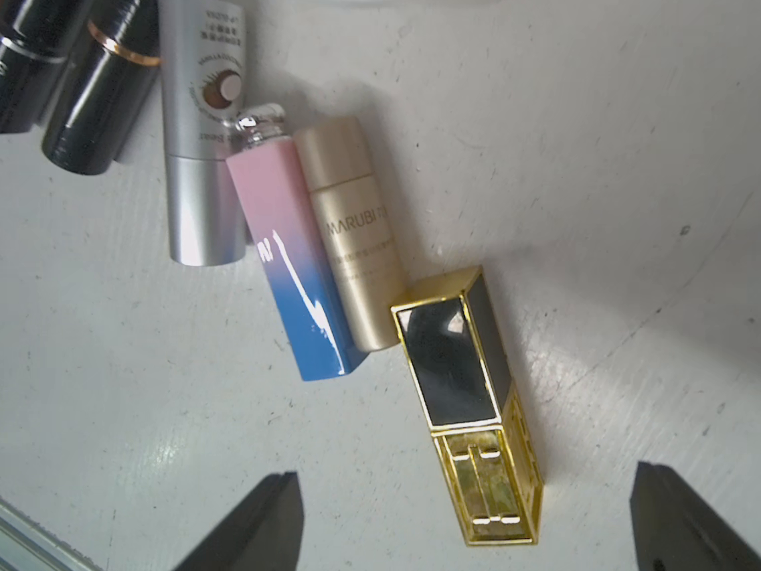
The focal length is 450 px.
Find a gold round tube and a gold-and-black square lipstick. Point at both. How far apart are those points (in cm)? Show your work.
Gold round tube: at (359, 235), depth ≈ 13.3 cm
Gold-and-black square lipstick: at (464, 381), depth ≈ 12.8 cm
Gap across the image ≈ 4.9 cm
Depth gap = 13.3 - 12.8 = 0.5 cm
Total distance = sqrt(gap across the image^2 + depth gap^2) = sqrt(4.9^2 + 0.5^2) = 4.9 cm
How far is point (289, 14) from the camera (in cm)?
13.8
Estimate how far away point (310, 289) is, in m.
0.14
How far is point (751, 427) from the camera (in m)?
0.12
